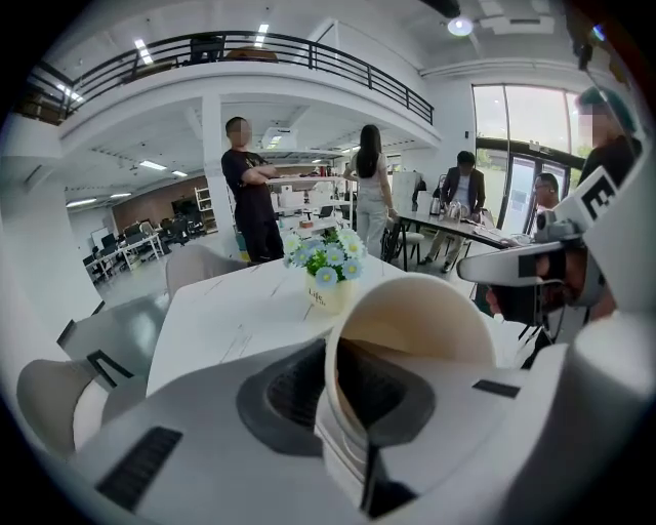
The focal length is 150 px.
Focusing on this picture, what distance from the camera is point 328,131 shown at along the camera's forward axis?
324.8 centimetres

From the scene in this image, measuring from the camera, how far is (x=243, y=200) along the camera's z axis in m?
1.04

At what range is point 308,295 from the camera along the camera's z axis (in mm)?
357

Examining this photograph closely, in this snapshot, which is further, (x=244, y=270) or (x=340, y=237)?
(x=244, y=270)

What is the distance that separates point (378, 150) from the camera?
1.21 m

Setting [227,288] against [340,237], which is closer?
[340,237]

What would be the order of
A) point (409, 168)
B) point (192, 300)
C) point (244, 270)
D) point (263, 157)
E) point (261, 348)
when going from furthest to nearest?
1. point (409, 168)
2. point (263, 157)
3. point (244, 270)
4. point (192, 300)
5. point (261, 348)

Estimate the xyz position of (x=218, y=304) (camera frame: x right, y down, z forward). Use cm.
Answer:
(-30.2, 11.1, 36.4)

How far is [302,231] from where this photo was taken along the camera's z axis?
2499 mm

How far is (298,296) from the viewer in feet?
1.28

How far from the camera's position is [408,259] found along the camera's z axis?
2183mm

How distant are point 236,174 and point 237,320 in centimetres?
107.3

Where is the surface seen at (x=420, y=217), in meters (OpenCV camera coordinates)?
(0.929, -0.466, 1.407)

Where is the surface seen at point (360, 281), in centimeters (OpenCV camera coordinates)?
(9.0, 5.2, 44.4)

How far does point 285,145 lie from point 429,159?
429.2 centimetres

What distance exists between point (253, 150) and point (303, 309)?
7.256 feet

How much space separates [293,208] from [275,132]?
1.12 m

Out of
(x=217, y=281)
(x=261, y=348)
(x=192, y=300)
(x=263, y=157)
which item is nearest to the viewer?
(x=261, y=348)

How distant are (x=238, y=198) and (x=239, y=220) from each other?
0.18 meters

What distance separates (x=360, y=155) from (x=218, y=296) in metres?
1.57

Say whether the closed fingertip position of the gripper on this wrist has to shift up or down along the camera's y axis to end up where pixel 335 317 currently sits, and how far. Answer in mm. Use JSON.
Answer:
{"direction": "down", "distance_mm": 63}

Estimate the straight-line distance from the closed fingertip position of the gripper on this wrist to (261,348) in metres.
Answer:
0.23

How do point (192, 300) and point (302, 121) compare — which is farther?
point (302, 121)

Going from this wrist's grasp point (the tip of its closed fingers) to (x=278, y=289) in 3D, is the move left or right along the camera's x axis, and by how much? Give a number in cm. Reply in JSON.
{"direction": "left", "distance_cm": 15.1}

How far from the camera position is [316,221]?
2.77 meters

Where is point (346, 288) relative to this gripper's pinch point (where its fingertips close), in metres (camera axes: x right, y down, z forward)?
(0.028, -0.003, 0.198)

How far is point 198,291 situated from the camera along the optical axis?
0.41 m
